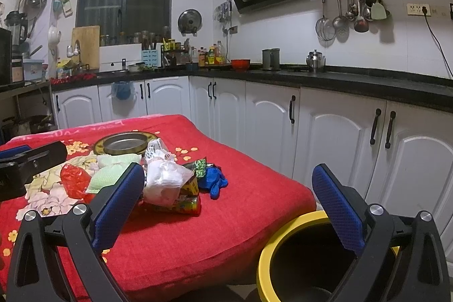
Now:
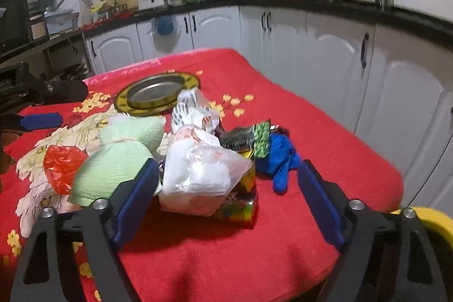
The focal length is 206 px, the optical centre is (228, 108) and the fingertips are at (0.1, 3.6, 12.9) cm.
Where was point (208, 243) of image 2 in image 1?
[171, 225]
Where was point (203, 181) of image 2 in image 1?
[168, 178]
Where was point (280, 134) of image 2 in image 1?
[214, 167]
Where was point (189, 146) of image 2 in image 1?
[160, 162]
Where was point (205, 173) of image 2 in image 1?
[169, 175]
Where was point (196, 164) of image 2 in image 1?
[164, 171]
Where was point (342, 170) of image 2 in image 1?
[257, 186]
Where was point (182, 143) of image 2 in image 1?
[156, 161]
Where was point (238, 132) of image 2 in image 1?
[186, 165]
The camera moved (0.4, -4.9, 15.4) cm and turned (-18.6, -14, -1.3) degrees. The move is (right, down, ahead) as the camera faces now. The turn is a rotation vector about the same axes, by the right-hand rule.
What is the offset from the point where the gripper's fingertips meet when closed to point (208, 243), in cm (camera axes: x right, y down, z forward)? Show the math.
In image 1: (171, 225)
Lens distortion: large, but it has little effect on this depth
With the camera's turn undone = (171, 225) rotated by (18.6, 14, 1.3) degrees = (225, 145)
Shift in y = 145 − 243 = -98 px
Pixels from centre = 145 − 108 = 37 px
Depth = (focal length × move down − pixels from centre × move ahead) ÷ shift = (206 × (-4.9) − 37 × 15.4) ÷ (-98) = (-1009.4 − 569.8) ÷ (-98) = -1579.2 ÷ (-98) = 16.1 cm
Right of the camera ≈ -1.9 cm
Down from the camera ≈ 12.6 cm
Offset = (right, down, depth) − fingertips = (-1.9, 12.6, 16.1) − (0.1, 3.6, 12.9) = (-2.0, 9.0, 3.2) cm
Is that point where the fingertips would close? no
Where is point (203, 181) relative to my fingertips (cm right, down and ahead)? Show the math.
In image 1: (168, 178)
Lens distortion: too large to triangulate
Depth ≈ 14.3 cm
Right of the camera ≈ -1.9 cm
Down from the camera ≈ 5.3 cm
Offset = (right, down, depth) − fingertips = (-1.9, 5.3, 14.3) − (0.1, 3.6, 12.9) = (-2.0, 1.7, 1.4) cm
Is that point where the fingertips would close? no
